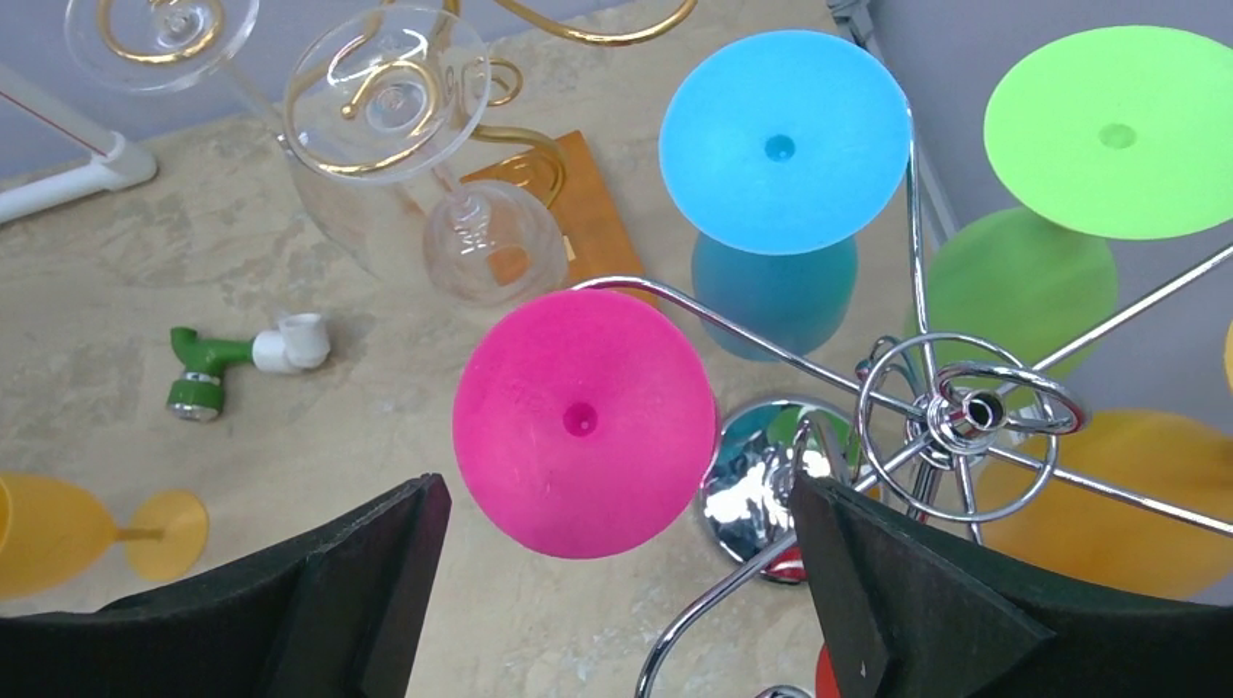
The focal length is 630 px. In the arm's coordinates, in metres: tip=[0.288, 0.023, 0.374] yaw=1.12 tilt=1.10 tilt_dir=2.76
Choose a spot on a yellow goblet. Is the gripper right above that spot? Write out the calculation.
Yellow goblet: at (57, 527)
Where the gripper would land: (633, 480)
Gap right in the picture ≈ -0.393 m
Gap up in the picture ≈ -0.009 m
Picture right, in the arm's axes = (cos(yaw), sin(yaw)) = (cos(1.12), sin(1.12)) = (0.436, 0.900)
Picture up, in the arm's axes = (-sin(yaw), cos(yaw)) = (-0.900, 0.436)
Move = gap right × picture right + gap up × picture up = -0.393 × (0.436, 0.900) + (-0.009) × (-0.900, 0.436) = (-0.163, -0.358) m
New position = tip + move = (0.288, 0.023) + (-0.163, -0.358) = (0.125, -0.335) m
Length of the move = √((-0.163)² + (-0.358)²) = 0.393 m
Lined up (within 0.02 m)? 0.393 ≥ 0.02, so no
